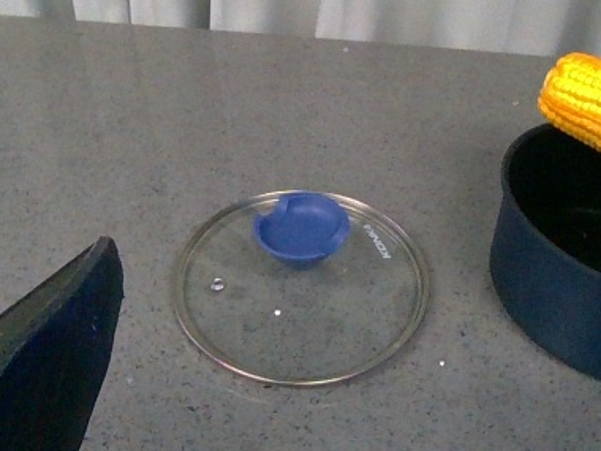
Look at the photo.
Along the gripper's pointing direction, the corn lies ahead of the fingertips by 10.2 in.
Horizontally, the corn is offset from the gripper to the right.
